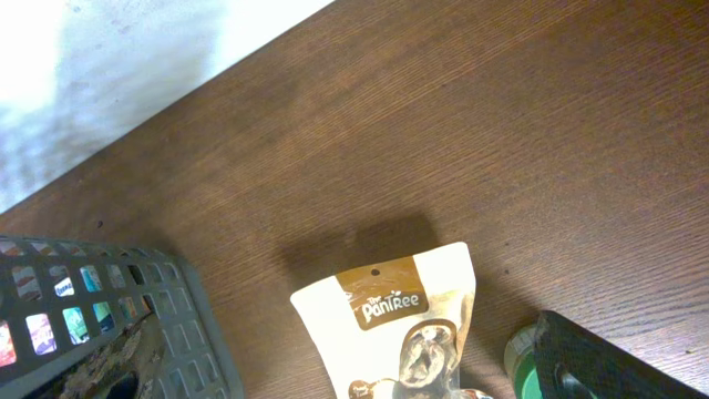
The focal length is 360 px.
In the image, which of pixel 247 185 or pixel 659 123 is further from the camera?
pixel 247 185

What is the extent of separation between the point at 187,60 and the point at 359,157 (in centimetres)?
21.6

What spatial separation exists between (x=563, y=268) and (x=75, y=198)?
58.1 cm

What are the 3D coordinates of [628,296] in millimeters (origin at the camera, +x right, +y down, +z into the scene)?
(235, 83, 301)

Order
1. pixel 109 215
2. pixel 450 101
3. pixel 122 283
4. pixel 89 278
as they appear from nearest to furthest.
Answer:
pixel 89 278
pixel 122 283
pixel 450 101
pixel 109 215

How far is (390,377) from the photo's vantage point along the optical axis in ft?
1.06

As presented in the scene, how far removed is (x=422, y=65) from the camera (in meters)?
0.36

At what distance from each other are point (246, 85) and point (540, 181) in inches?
12.97

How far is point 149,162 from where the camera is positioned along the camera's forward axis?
44.8 centimetres

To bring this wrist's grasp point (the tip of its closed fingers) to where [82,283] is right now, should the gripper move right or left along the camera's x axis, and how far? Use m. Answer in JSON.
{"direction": "left", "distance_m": 0.204}

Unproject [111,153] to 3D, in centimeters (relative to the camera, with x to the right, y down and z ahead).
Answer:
(-31.3, -5.8, 46.5)

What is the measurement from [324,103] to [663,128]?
311 mm

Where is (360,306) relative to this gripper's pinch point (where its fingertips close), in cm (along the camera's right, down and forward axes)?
(0.9, 6.4, 23.2)

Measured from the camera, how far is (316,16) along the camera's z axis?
15.79 inches

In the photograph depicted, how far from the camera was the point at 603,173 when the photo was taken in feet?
1.03

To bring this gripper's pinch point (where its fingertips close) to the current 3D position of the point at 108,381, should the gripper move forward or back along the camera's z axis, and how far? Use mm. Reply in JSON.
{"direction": "back", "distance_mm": 26}

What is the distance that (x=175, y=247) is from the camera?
0.43m

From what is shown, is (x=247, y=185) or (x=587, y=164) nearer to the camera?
(x=587, y=164)

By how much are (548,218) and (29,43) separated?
0.47 m

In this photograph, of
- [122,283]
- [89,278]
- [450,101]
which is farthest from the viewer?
[450,101]

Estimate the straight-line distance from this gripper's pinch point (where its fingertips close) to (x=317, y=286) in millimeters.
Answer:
224

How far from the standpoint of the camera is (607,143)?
0.31 m

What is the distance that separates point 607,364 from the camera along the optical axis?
65mm

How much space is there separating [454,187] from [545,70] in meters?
0.14

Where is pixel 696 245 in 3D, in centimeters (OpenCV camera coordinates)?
(28.2, 3.9, 29.2)

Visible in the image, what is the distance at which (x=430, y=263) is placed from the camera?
0.997 ft

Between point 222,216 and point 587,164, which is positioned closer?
point 587,164
